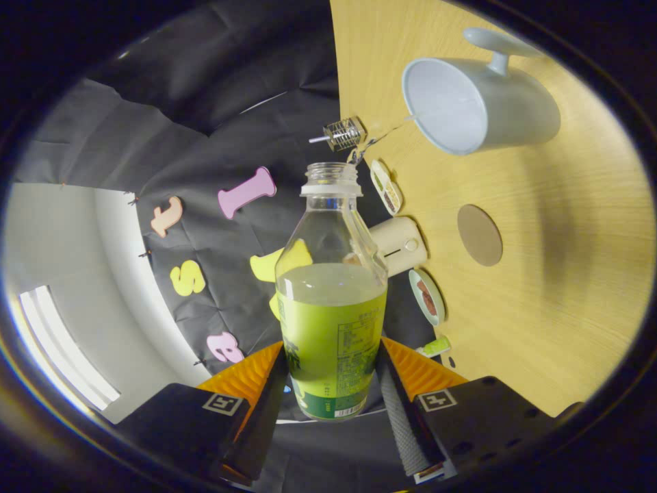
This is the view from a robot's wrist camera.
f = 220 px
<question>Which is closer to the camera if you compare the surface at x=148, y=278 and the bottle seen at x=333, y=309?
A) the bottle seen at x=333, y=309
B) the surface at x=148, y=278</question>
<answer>A</answer>
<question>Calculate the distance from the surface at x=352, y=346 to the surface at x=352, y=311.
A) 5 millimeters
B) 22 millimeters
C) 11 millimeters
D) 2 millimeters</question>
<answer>B</answer>
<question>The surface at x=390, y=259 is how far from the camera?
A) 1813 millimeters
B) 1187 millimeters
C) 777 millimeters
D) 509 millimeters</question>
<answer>D</answer>
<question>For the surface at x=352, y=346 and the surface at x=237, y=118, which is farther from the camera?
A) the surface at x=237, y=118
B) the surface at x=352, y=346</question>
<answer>A</answer>
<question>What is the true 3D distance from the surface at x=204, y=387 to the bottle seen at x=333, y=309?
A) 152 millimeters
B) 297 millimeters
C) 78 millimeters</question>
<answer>C</answer>
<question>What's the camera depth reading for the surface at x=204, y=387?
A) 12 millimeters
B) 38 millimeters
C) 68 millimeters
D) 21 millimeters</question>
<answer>C</answer>
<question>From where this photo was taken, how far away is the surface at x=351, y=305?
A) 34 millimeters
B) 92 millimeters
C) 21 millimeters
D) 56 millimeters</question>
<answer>B</answer>
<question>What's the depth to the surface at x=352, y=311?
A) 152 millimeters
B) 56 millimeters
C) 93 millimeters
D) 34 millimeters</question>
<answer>C</answer>
